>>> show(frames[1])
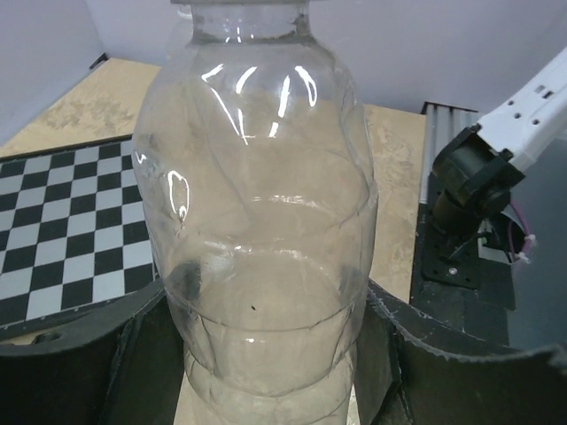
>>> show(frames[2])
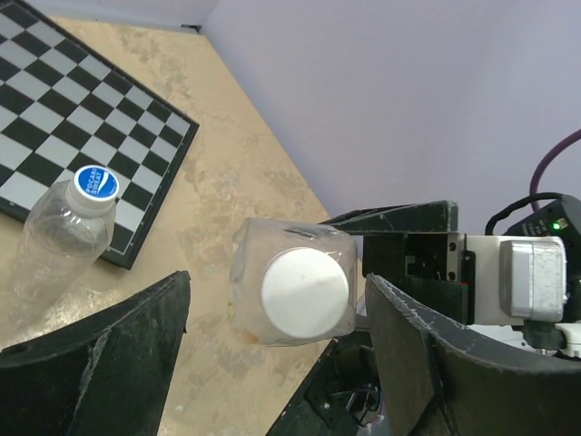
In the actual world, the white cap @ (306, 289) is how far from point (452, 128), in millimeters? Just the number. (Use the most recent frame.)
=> 625
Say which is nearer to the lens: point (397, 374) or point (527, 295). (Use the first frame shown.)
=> point (397, 374)
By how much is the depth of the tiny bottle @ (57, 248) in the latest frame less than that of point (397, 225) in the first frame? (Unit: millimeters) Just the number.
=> 230
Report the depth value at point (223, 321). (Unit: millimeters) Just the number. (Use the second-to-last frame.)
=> 71
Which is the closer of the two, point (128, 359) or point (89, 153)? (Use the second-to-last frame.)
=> point (128, 359)
